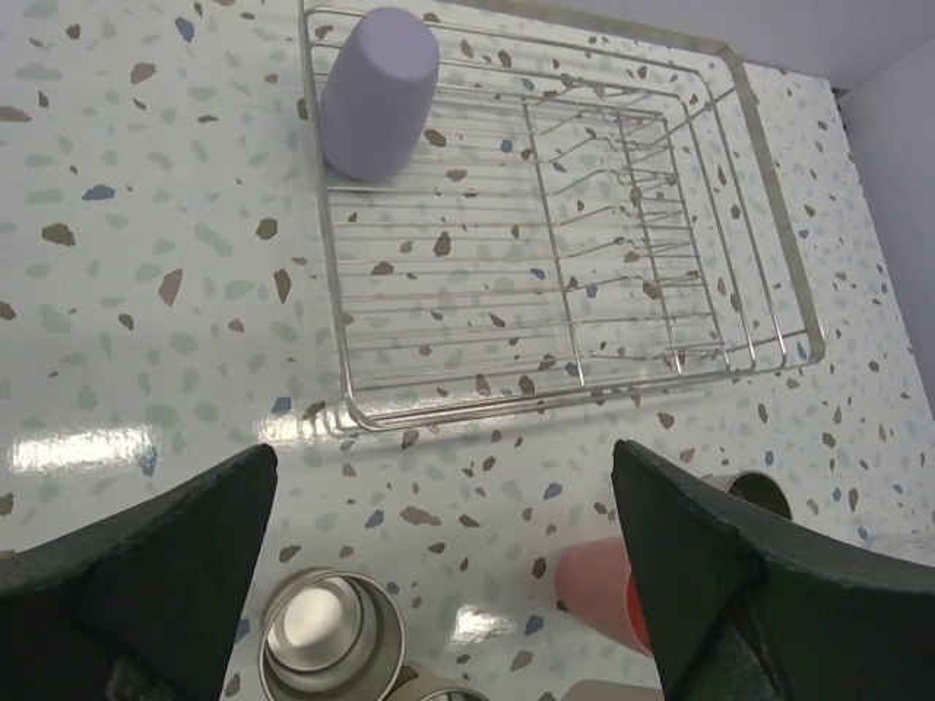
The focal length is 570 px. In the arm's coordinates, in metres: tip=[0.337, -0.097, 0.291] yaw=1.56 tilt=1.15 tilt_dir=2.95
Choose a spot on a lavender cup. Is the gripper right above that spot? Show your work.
Lavender cup: pixel (377, 94)
Spot straight below the gripper: (313, 492)
Gap right in the picture ≈ 0.007 m
Gap up in the picture ≈ 0.238 m
Picture right, in the arm's axes = (cos(yaw), sin(yaw)) = (cos(1.56), sin(1.56)) = (0.011, 1.000)
Picture up, in the arm's axes = (-sin(yaw), cos(yaw)) = (-1.000, 0.011)
Move = gap right × picture right + gap up × picture up = 0.007 × (0.011, 1.000) + 0.238 × (-1.000, 0.011) = (-0.238, 0.010) m
New position = tip + move = (0.337, -0.097) + (-0.238, 0.010) = (0.099, -0.087) m
Length of the move = √((-0.238)² + 0.010²) = 0.238 m
Lined up (within 0.02 m)? 0.238 ≥ 0.02, so no
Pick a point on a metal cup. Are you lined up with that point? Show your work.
Metal cup: pixel (332, 646)
Spot straight below the gripper: (313, 492)
Gap right in the picture ≈ 0.018 m
Gap up in the picture ≈ -0.098 m
Picture right, in the arm's axes = (cos(yaw), sin(yaw)) = (cos(1.56), sin(1.56)) = (0.011, 1.000)
Picture up, in the arm's axes = (-sin(yaw), cos(yaw)) = (-1.000, 0.011)
Move = gap right × picture right + gap up × picture up = 0.018 × (0.011, 1.000) + (-0.098) × (-1.000, 0.011) = (0.098, 0.017) m
New position = tip + move = (0.337, -0.097) + (0.098, 0.017) = (0.435, -0.080) m
Length of the move = √(0.098² + 0.017²) = 0.099 m
Lined up (within 0.02 m)? 0.099 ≥ 0.02, so no
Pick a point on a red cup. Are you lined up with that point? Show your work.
Red cup: pixel (595, 583)
Spot straight below the gripper: (313, 492)
Gap right in the picture ≈ 0.185 m
Gap up in the picture ≈ -0.061 m
Picture right, in the arm's axes = (cos(yaw), sin(yaw)) = (cos(1.56), sin(1.56)) = (0.011, 1.000)
Picture up, in the arm's axes = (-sin(yaw), cos(yaw)) = (-1.000, 0.011)
Move = gap right × picture right + gap up × picture up = 0.185 × (0.011, 1.000) + (-0.061) × (-1.000, 0.011) = (0.063, 0.184) m
New position = tip + move = (0.337, -0.097) + (0.063, 0.184) = (0.400, 0.087) m
Length of the move = √(0.063² + 0.184²) = 0.194 m
Lined up (within 0.02 m)? 0.194 ≥ 0.02, so no
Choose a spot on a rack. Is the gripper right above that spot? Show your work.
Rack: pixel (579, 241)
Spot straight below the gripper: (313, 492)
Gap right in the picture ≈ 0.228 m
Gap up in the picture ≈ 0.235 m
Picture right, in the arm's axes = (cos(yaw), sin(yaw)) = (cos(1.56), sin(1.56)) = (0.011, 1.000)
Picture up, in the arm's axes = (-sin(yaw), cos(yaw)) = (-1.000, 0.011)
Move = gap right × picture right + gap up × picture up = 0.228 × (0.011, 1.000) + 0.235 × (-1.000, 0.011) = (-0.232, 0.231) m
New position = tip + move = (0.337, -0.097) + (-0.232, 0.231) = (0.105, 0.134) m
Length of the move = √((-0.232)² + 0.231²) = 0.327 m
Lined up (within 0.02 m)? 0.327 ≥ 0.02, so no
